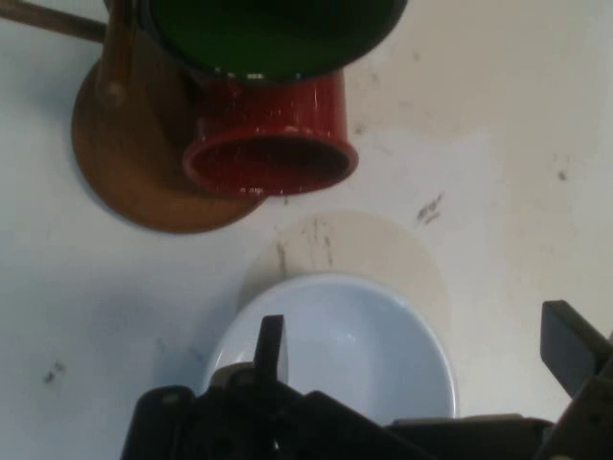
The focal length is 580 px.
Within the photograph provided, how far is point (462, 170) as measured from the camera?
43.6 cm

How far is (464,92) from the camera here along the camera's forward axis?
44.8 cm

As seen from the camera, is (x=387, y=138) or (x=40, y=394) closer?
(x=40, y=394)

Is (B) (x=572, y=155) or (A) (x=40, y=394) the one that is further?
(B) (x=572, y=155)

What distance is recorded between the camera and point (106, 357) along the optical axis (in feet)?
1.268

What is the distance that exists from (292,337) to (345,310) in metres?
0.040

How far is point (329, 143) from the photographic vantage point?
0.322 metres

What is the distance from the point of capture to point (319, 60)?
8.73 inches

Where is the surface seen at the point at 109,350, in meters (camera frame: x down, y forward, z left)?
(0.080, 0.387, 0.131)

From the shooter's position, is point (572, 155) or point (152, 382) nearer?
point (152, 382)

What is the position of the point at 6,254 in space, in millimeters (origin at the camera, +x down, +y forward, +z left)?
(17, 392, 202)

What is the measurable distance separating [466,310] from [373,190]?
11.0 cm

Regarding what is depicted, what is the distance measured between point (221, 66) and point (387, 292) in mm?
212

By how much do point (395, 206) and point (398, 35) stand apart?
13.6 centimetres

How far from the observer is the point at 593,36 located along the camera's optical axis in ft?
1.525

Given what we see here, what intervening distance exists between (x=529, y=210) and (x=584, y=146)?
0.070 meters

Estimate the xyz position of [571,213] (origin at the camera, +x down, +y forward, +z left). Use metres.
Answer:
(-0.012, 0.439, -0.198)

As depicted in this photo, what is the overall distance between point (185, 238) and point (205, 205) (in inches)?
1.06

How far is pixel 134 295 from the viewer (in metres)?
0.396

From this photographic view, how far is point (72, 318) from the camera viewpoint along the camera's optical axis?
389 mm

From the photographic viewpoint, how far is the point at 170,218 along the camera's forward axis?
15.80 inches
